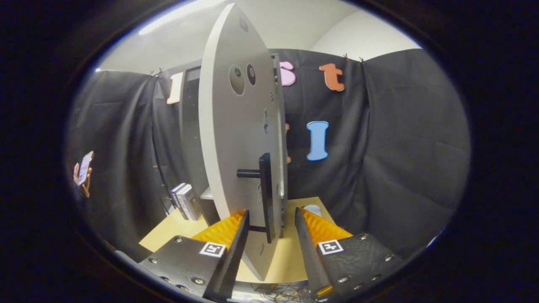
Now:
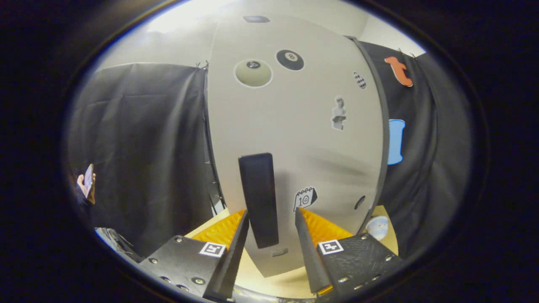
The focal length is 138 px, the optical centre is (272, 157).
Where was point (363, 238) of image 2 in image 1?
on the gripper
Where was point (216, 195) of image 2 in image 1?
[167, 197]
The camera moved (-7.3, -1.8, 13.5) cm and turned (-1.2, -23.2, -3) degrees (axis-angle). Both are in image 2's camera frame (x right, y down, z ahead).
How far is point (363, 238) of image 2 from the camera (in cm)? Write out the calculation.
Match in image 1: it moves with the camera, so can't triangulate
Depth ~ 6.3 cm
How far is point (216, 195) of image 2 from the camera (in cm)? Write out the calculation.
Match in image 1: (167, 197)
Lens distortion: too large to triangulate
Depth ~ 95.0 cm
